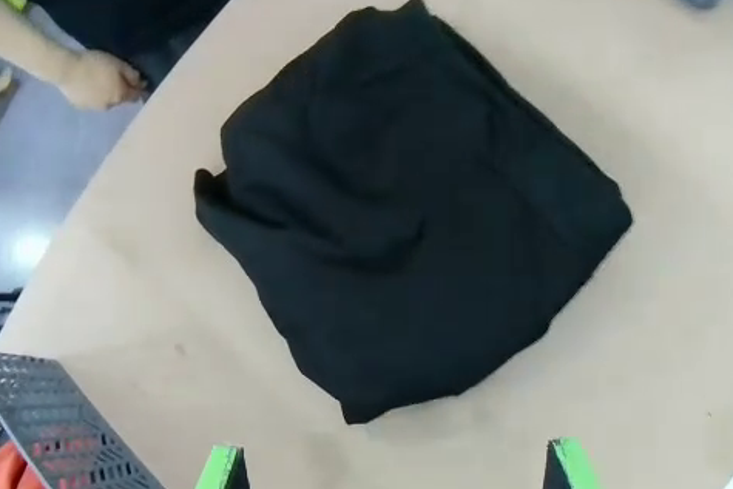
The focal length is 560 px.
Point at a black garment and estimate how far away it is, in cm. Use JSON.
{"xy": [412, 221], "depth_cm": 34.3}
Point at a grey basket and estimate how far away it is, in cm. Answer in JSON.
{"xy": [22, 400], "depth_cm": 37.4}
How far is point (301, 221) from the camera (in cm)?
36.3
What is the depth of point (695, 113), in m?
0.38
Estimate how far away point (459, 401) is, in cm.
39.5
